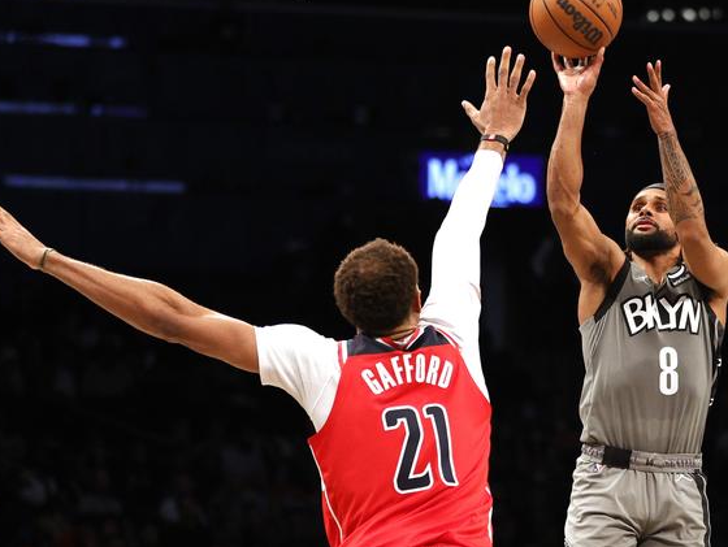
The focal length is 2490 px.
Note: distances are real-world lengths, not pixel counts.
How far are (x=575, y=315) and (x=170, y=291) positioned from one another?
1141 inches

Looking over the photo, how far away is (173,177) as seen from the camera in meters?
33.9

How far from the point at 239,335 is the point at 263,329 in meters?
0.24

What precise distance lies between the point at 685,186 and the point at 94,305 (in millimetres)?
23493

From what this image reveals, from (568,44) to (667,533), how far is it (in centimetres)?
232

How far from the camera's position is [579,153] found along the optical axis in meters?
11.4

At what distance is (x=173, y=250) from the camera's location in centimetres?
3455

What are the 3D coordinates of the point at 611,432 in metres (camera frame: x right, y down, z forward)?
(1.13, 0.72, 11.32)

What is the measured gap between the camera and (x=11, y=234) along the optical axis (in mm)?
8149

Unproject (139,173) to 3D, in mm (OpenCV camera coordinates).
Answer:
(-3032, -1353, 33625)

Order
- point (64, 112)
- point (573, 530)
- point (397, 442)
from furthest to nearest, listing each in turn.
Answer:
point (64, 112) → point (573, 530) → point (397, 442)

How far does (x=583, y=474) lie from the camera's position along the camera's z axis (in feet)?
37.5

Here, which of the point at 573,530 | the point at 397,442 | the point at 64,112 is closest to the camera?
the point at 397,442

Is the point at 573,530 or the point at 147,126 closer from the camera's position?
the point at 573,530

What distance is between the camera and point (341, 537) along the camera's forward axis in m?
8.24

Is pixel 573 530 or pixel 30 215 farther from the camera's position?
pixel 30 215

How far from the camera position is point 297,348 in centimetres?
815

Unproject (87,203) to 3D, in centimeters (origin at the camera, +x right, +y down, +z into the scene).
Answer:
(-376, -96, 3388)

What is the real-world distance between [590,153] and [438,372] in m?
26.8

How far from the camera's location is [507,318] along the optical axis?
38031 mm

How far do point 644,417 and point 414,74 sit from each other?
23.4m

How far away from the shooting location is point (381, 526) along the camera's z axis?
800 centimetres
